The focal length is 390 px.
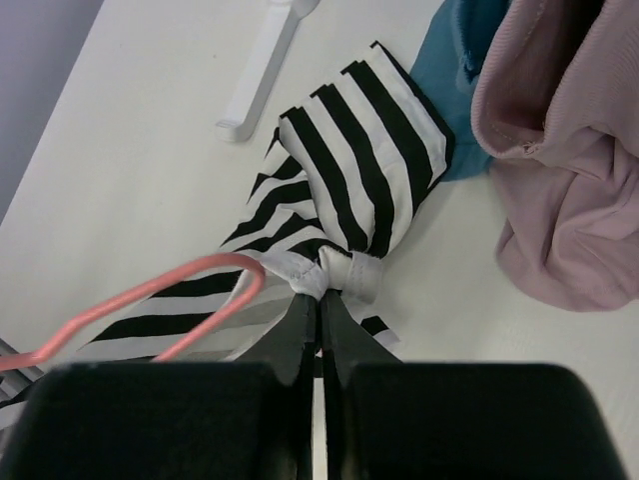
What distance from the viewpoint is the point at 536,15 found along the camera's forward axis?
0.126 meters

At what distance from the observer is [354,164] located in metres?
0.354

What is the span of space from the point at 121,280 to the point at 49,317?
0.120m

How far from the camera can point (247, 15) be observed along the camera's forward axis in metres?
0.461

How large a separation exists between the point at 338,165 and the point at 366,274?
24.4cm

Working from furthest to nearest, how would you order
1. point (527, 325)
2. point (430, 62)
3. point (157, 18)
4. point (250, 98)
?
1. point (157, 18)
2. point (250, 98)
3. point (430, 62)
4. point (527, 325)

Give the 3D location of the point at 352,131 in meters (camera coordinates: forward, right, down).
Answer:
(0.377, 0.028, -0.109)

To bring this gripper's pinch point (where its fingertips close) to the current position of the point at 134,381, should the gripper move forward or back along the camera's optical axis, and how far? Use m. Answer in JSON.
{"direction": "back", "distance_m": 0.116}

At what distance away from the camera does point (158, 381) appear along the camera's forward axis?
0.033 meters

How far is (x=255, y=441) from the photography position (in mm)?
34

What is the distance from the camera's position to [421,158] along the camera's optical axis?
0.995ft

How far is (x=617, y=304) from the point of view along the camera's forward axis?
273 mm

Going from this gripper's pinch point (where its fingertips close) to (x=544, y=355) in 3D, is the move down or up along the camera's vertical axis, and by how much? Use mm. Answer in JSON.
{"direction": "down", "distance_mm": 62}

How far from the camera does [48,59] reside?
0.568 metres

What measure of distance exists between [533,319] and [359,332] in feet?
0.812

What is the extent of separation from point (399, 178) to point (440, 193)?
0.057m

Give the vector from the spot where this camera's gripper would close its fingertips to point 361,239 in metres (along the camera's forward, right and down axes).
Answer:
(0.160, 0.032, -0.023)

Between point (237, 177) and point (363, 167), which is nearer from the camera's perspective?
point (363, 167)

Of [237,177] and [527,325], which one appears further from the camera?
[237,177]

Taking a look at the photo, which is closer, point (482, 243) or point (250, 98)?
point (482, 243)

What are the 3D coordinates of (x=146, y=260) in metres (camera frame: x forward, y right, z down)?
(0.438, -0.199, 0.018)

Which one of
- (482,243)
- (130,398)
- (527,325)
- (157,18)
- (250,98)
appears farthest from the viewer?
(157,18)

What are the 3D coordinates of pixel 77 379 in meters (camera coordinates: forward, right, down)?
(0.034, -0.021, 0.012)

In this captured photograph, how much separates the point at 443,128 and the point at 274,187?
0.160m

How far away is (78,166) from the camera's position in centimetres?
51.4

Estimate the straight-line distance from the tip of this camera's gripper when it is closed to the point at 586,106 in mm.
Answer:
132

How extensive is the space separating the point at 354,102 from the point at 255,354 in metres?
0.346
